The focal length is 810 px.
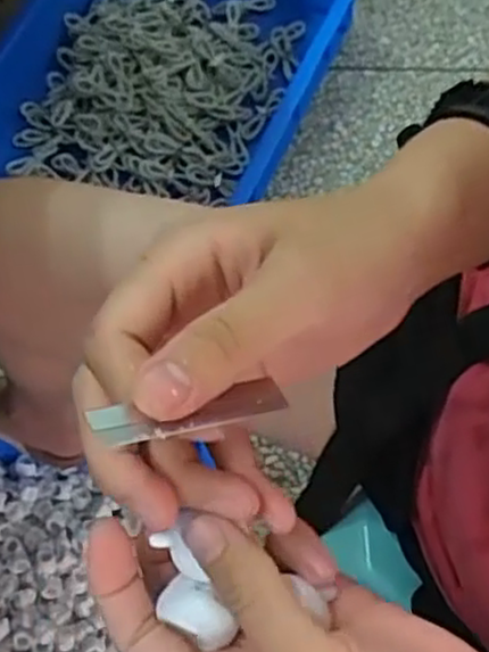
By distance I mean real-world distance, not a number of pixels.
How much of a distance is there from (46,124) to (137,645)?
1.006 meters

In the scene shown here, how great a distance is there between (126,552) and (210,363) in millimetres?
74

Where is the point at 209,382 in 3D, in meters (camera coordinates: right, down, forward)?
(-0.009, 0.015, 0.207)

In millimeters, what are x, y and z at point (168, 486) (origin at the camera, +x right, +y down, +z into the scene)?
(-21, 45, 222)

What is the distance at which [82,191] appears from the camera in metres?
0.490

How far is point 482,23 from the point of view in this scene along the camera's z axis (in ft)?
4.159

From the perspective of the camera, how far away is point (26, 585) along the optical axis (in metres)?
0.863

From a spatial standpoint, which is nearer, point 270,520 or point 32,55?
point 270,520

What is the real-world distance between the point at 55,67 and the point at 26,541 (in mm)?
677

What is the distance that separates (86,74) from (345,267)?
1000 mm

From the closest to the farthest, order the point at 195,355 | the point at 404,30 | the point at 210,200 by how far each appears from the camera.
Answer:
1. the point at 195,355
2. the point at 210,200
3. the point at 404,30

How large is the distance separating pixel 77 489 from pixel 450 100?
0.726 meters

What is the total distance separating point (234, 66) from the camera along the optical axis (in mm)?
1186

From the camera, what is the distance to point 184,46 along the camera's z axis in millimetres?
1180

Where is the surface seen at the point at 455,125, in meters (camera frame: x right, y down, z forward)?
(0.072, -0.068, 0.296)

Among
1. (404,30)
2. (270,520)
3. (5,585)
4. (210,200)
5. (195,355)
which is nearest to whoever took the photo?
(195,355)

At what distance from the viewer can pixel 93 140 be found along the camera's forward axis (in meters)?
1.132

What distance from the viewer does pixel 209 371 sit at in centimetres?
20.7

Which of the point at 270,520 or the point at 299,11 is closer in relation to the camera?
the point at 270,520

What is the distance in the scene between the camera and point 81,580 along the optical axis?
87.6 centimetres

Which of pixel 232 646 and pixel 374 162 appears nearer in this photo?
pixel 232 646

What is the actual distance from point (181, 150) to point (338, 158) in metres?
0.222

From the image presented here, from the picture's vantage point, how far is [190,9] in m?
1.219
